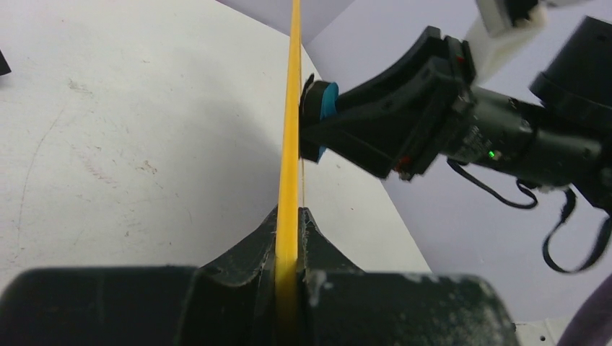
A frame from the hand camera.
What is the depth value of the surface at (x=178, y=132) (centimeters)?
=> 36.0 centimeters
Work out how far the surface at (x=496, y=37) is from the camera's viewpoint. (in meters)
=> 0.173 meters
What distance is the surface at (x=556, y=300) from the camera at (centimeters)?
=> 64.4 centimeters
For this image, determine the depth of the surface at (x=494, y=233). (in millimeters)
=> 693 millimeters
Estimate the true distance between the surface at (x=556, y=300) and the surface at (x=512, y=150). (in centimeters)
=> 63.6 centimeters
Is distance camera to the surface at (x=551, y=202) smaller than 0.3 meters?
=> Nope
